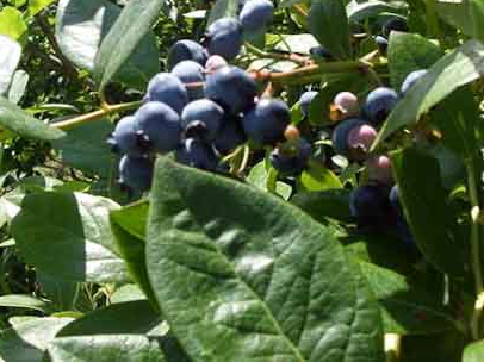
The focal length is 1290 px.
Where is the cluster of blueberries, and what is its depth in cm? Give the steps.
Pixel: (206, 107)
Edges: (121, 164), (273, 12)
Size in the image = √((273 - 121)² + (164 - 12)²) = 215 px
Physical size ≈ 6.1 cm
Distance from the camera = focal length · physical size / size in the image = 1290 · 6.1 / 215 = 36.6 cm
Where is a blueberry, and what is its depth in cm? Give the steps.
Pixel: (231, 89)
Edges: (206, 77), (254, 99)
Size in the image = √((254 - 206)² + (99 - 77)²) = 53 px
Physical size ≈ 1.5 cm
Distance from the camera = focal length · physical size / size in the image = 1290 · 1.5 / 53 = 36.5 cm
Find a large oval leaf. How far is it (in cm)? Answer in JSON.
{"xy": [137, 17], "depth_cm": 37.2}
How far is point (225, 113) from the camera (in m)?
0.365
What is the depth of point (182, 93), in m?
0.370
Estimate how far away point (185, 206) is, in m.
0.291
